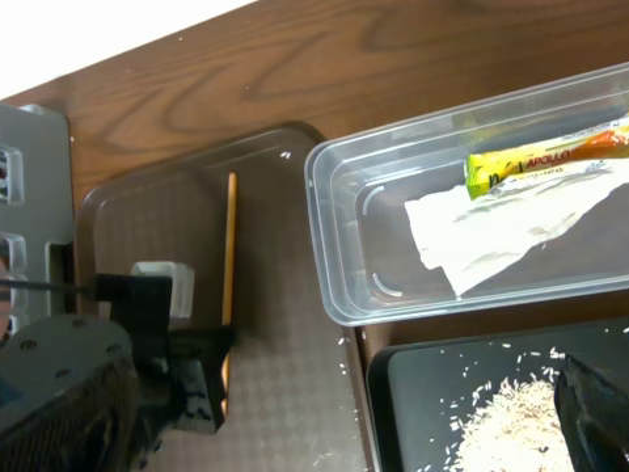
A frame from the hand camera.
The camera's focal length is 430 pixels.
Could you estimate how far the spot at <174, 439> is from the camera? Approximately 0.430 m.
Would you say the spot at <510, 261> lies more than 0.79 m from where the camera is? Return a boolean. False
how about the spot at <413, 414>, is it farther than 0.2 m from the camera
Return a boolean. True
Depth of the spot at <378, 323> from the viewer? Approximately 0.378 m.
Is the spot at <133, 78> in excess of 0.8 m from the lens? Return a boolean. False
